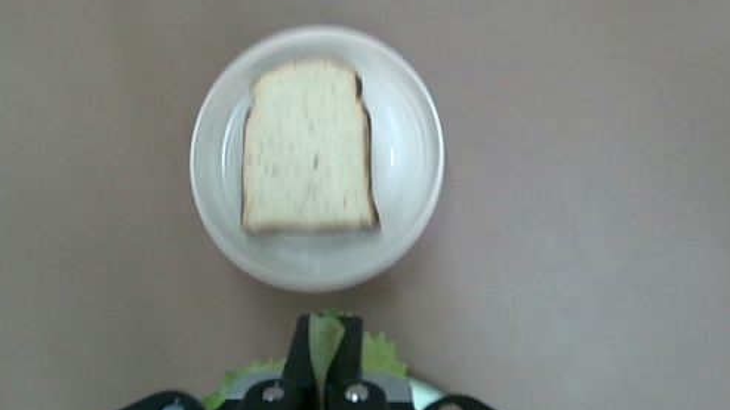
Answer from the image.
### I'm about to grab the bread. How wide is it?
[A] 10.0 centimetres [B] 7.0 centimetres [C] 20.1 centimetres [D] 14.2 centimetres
[A]

